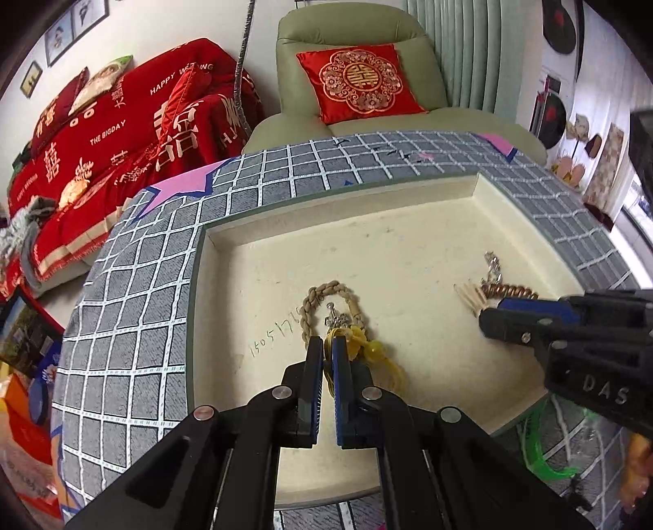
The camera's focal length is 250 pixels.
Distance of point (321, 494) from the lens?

98 mm

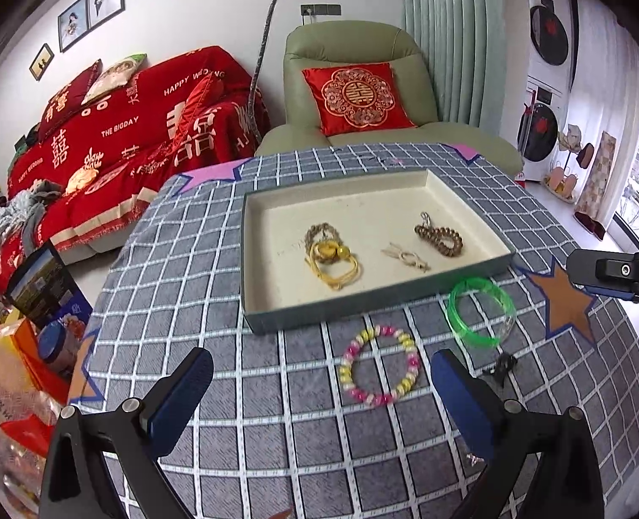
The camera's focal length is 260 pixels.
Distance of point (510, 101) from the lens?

824 mm

